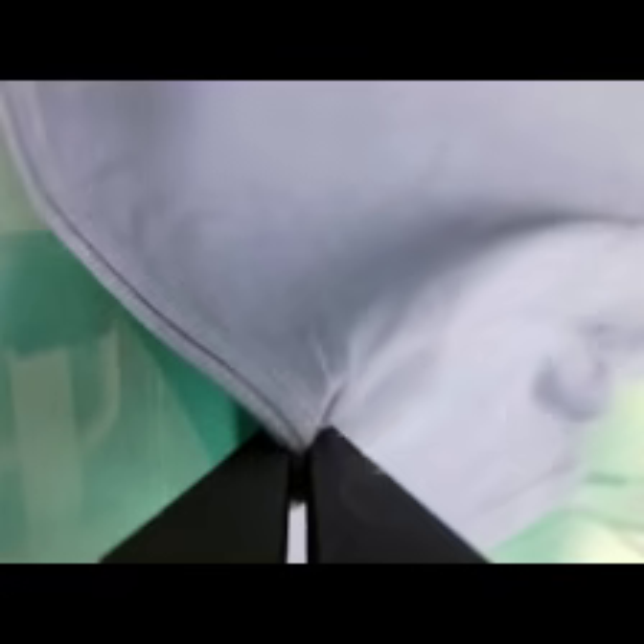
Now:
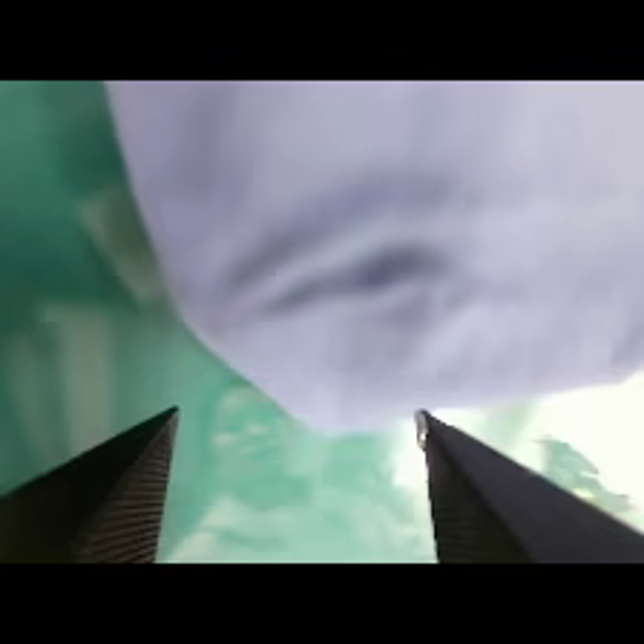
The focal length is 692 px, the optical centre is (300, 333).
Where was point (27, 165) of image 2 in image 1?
out of view
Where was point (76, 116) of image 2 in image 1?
out of view
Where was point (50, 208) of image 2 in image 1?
out of view
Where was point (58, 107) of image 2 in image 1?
out of view
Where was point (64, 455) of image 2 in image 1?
out of view
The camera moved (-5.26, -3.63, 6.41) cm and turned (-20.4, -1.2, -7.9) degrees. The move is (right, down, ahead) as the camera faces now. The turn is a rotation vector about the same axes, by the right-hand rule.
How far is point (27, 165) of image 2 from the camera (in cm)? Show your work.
Match in image 1: out of view, so can't triangulate
Depth by eye ≈ 16.8 cm
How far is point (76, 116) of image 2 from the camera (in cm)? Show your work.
Match in image 1: out of view, so can't triangulate
Depth by eye ≈ 16.6 cm
